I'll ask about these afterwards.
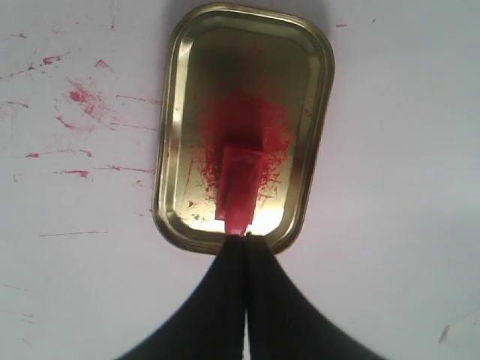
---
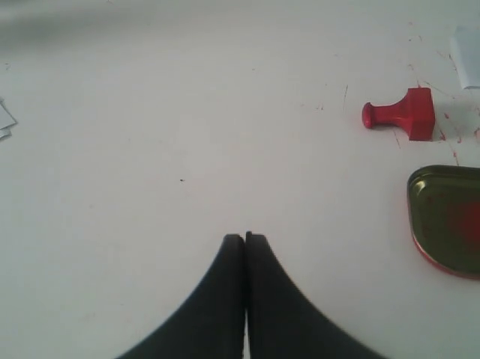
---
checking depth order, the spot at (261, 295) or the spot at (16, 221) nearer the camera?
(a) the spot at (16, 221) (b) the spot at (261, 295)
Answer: b
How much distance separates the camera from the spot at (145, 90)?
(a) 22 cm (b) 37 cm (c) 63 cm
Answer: b
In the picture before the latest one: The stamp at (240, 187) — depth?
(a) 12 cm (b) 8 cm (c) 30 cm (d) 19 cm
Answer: d
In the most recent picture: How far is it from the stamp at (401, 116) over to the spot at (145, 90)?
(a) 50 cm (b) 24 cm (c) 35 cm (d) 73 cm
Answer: b
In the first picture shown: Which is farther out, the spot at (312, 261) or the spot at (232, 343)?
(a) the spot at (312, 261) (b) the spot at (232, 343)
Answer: a
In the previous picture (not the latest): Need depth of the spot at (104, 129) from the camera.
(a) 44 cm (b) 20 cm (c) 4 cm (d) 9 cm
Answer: b
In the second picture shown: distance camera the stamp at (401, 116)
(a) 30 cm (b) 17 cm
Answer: a
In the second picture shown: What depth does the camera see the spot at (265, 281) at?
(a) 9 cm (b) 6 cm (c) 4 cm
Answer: a
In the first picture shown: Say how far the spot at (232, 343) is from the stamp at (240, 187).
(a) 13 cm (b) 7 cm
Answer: a
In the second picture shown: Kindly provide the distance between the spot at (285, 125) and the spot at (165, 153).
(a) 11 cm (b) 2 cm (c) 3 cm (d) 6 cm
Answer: a
